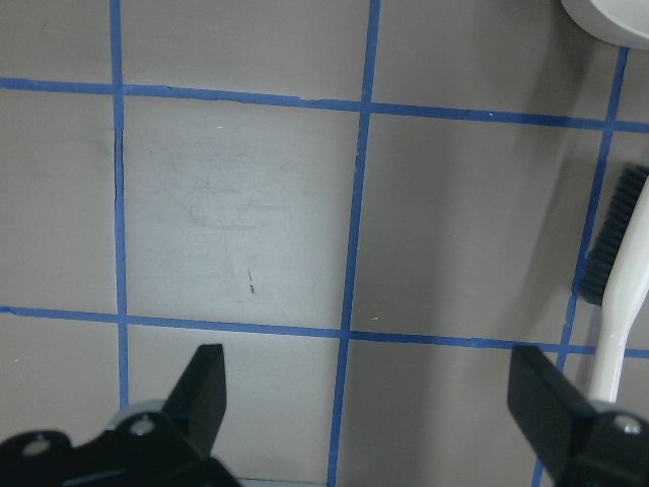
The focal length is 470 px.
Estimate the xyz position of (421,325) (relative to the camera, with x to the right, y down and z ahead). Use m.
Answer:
(0.094, 0.089, 0.505)

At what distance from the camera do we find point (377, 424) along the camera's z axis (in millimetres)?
532

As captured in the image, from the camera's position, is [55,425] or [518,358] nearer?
[518,358]

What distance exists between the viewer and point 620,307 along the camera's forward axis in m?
0.441

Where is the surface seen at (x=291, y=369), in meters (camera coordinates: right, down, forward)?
(-0.045, 0.139, 0.516)

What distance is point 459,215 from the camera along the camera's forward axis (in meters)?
0.479

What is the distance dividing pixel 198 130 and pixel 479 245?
302 mm

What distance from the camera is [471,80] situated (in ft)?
1.475

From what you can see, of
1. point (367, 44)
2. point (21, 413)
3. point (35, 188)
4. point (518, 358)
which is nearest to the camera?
point (518, 358)

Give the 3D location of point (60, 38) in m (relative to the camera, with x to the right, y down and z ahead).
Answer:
(-0.254, -0.190, 0.440)

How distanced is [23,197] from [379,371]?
0.408 m

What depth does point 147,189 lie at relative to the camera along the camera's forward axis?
18.57 inches

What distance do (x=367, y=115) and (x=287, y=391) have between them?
305mm

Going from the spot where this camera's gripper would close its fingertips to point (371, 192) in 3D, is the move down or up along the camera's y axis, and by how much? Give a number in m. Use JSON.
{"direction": "up", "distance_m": 0.088}

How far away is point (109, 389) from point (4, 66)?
343mm

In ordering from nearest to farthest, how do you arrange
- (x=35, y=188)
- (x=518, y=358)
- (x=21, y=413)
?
(x=518, y=358), (x=35, y=188), (x=21, y=413)

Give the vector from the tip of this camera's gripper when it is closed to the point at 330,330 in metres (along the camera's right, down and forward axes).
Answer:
(-0.014, 0.056, 0.347)

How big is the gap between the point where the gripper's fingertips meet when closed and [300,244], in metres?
0.331

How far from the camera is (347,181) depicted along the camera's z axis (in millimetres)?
471

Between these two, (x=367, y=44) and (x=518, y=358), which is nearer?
(x=518, y=358)

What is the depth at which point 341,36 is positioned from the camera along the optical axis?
44.0cm

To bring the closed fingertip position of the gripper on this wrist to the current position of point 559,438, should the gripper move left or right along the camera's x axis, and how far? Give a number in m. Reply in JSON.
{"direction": "right", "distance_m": 0.042}

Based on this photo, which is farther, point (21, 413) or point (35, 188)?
point (21, 413)

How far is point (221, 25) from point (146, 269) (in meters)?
0.251

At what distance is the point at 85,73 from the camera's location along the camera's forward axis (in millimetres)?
447

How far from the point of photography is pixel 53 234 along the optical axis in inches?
18.98

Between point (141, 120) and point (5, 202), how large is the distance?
0.165 m
